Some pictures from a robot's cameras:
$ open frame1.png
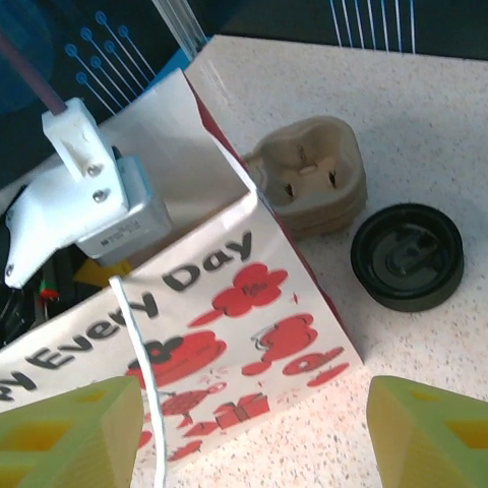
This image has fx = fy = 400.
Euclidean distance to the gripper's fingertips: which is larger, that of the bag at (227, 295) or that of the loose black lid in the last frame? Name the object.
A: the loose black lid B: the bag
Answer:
A
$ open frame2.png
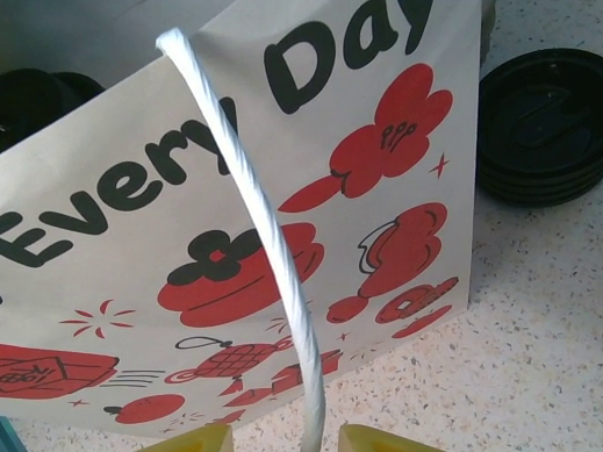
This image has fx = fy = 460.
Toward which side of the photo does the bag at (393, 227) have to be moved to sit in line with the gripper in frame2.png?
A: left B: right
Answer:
A
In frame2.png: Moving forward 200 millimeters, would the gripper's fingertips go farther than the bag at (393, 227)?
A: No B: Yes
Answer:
B
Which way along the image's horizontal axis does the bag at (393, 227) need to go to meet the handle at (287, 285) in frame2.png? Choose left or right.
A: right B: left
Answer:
B
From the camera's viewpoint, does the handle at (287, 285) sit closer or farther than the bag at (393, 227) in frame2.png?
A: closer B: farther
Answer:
A
